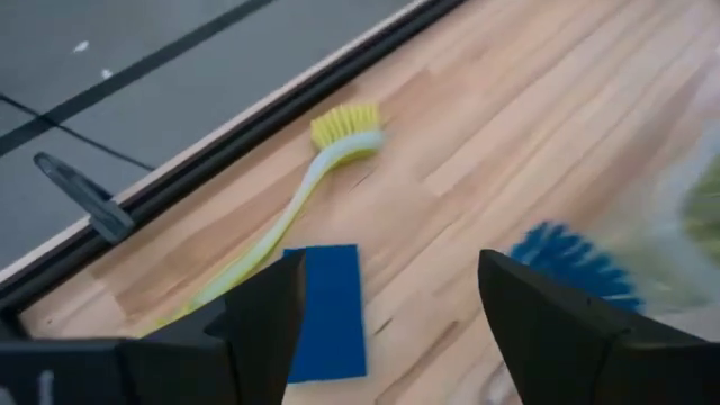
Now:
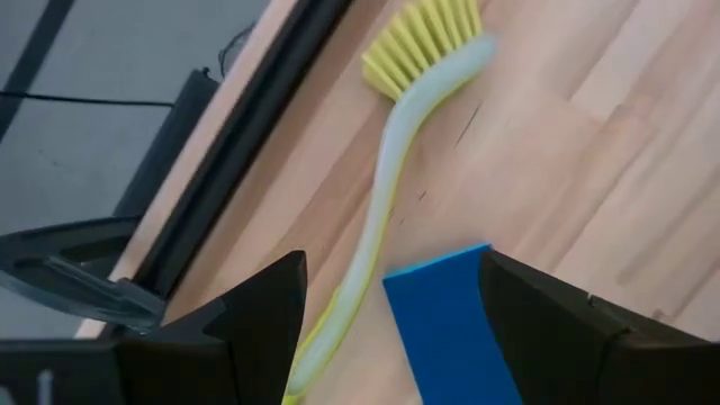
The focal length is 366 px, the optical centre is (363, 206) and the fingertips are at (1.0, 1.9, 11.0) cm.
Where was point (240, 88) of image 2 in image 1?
[235, 124]
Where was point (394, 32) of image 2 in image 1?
[331, 115]
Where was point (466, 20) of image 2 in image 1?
[369, 122]
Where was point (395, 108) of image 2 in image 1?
[320, 153]
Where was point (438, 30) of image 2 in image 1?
[353, 120]
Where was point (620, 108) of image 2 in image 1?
[447, 194]
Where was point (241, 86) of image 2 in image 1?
[236, 123]
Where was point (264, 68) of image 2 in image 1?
[253, 118]
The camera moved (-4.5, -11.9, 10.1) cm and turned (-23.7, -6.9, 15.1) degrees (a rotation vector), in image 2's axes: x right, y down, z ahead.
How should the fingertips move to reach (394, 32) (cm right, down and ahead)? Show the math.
Same point in image 1: (331, 115)
Lens distortion: small
Without the rotation = (331, 115) rotated by (23.7, 6.9, -15.1) degrees = (323, -64)
Parallax in y = -64 - 32 = -96 px
Pixels from centre = -64 - 206 = -270 px
Depth = (focal length × move down - pixels from centre × move ahead) / parallax = (366 × (-11.9) - (-270) × 10.1) / (-96) = (-4355.4 - (-2727)) / (-96) = -1628.4 / (-96) = 17.0 cm
Right of the camera = (x - centre x) × depth / focal length = (394 - 363) × 17.0 / 366 = 1.4 cm
Down from the camera = (y - centre y) × depth / focal length = (32 - 206) × 17.0 / 366 = -8.1 cm
From the fingertips = (right, down, depth) - fingertips = (1.4, -8.1, 17.0) - (1.0, 1.9, 11.0) = (0.4, -10.0, 6.0) cm
If I closed now, would that point be between the fingertips? no
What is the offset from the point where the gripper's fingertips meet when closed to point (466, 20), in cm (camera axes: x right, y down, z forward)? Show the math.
Same point in image 1: (369, 122)
Lens distortion: small
Without the rotation = (369, 122) rotated by (23.7, 6.9, -15.1) degrees = (369, -70)
Parallax in x = 369 - 466 = -97 px
Pixels from centre = 369 - 363 = 6 px
Depth = (focal length × move right - pixels from centre × move ahead) / parallax = (366 × (-4.5) - 6 × 10.1) / (-97) = (-1647 - 60.6) / (-97) = -1707.6 / (-97) = 17.6 cm
Right of the camera = (x - centre x) × depth / focal length = (466 - 363) × 17.6 / 366 = 5.0 cm
Down from the camera = (y - centre y) × depth / focal length = (20 - 206) × 17.6 / 366 = -8.9 cm
From the fingertips = (right, down, depth) - fingertips = (5.0, -8.9, 17.6) - (1.0, 1.9, 11.0) = (4.0, -10.8, 6.6) cm
If I closed now, would that point be between the fingertips? no
